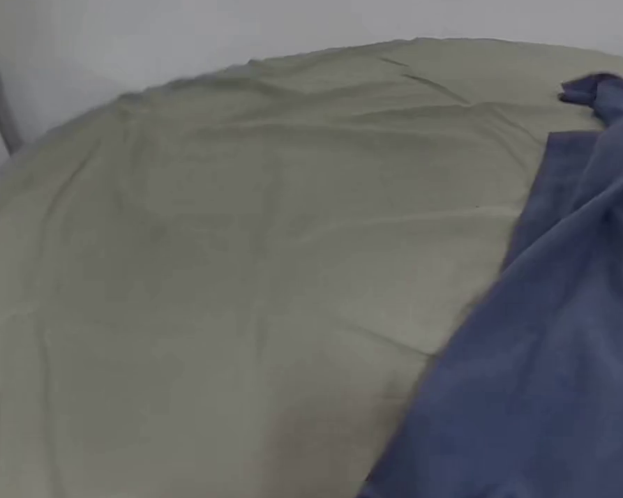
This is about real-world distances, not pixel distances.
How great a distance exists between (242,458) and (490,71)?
1.845 ft

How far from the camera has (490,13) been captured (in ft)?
2.856

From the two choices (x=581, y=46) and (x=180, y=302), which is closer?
(x=180, y=302)

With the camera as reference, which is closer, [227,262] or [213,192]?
[227,262]

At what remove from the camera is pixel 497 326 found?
0.506 ft

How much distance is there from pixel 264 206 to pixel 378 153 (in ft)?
0.311

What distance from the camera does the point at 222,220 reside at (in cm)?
25.2

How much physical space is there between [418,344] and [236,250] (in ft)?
0.386

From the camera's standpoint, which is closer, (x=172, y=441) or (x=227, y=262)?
(x=172, y=441)

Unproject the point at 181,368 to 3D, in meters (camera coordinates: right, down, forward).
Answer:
(-0.059, 0.049, 0.165)

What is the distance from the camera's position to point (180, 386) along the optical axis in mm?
158

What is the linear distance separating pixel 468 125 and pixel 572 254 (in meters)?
0.175

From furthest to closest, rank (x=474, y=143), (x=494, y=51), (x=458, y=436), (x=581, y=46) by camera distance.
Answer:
(x=581, y=46) → (x=494, y=51) → (x=474, y=143) → (x=458, y=436)

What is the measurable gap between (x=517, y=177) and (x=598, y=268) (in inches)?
3.44

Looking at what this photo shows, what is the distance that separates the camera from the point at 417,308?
0.534 feet

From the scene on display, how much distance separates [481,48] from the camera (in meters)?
0.697

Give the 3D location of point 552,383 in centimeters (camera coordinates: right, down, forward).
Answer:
(9.4, 5.0, 12.8)

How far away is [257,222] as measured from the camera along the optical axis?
0.241 m

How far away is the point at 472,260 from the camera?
0.588 ft

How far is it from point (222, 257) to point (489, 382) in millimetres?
153

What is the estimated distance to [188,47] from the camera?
94.1 centimetres

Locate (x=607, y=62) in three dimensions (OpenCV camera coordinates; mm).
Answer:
(569, -443, 633)

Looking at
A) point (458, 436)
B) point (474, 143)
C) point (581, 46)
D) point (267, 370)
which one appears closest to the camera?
point (458, 436)
